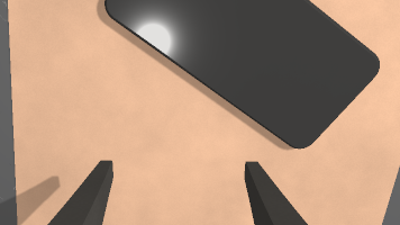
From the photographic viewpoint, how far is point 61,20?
22.0 cm

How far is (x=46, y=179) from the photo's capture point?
0.858 feet

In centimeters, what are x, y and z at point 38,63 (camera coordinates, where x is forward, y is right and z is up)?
(23.0, -10.3, 3.1)

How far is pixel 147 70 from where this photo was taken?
233mm

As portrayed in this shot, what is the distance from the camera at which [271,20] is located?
215 millimetres

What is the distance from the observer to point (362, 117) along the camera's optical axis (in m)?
0.249

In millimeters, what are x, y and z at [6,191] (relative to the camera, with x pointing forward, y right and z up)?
(266, -139, -57)

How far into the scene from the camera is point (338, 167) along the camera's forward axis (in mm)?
263

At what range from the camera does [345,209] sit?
0.275m

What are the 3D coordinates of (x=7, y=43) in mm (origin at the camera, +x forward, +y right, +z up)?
(225, -121, 43)

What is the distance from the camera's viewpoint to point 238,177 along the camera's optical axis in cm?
26.4

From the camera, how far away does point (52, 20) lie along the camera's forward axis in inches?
8.65
